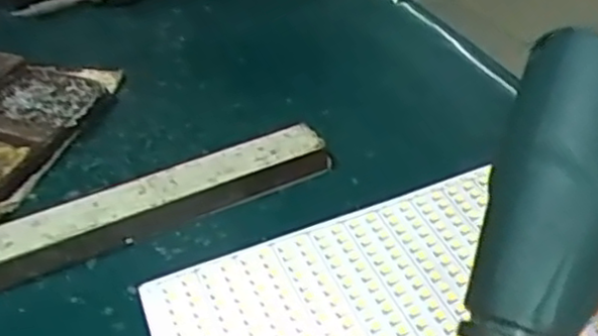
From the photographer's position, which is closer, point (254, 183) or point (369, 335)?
point (369, 335)

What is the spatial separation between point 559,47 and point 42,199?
293 mm

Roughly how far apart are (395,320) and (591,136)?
5.74 inches

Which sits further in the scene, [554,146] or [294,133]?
[294,133]

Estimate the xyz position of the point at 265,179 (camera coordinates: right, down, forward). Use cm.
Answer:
(-1.8, 0.6, 37.4)

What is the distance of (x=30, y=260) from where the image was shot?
0.334 m

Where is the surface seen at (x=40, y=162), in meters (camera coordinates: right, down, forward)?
(-0.142, -0.003, 0.401)

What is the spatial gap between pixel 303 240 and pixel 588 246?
181 millimetres

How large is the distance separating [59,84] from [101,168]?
0.075 meters

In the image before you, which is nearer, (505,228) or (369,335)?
(505,228)

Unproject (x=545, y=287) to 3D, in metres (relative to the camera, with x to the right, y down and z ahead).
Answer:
(0.059, 0.028, 0.169)

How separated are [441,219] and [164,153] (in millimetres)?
168

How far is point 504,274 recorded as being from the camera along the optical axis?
173 millimetres

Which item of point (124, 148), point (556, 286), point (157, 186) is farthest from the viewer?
point (124, 148)

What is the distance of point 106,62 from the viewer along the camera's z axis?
19.33 inches

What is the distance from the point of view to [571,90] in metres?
0.177

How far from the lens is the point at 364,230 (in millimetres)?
338

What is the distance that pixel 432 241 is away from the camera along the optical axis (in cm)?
32.9

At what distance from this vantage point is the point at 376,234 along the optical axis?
0.336m

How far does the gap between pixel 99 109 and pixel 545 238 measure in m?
0.326

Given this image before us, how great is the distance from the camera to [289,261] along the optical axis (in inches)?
12.82

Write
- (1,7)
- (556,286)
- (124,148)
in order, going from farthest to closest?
(1,7), (124,148), (556,286)

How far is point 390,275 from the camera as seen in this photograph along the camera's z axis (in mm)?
315
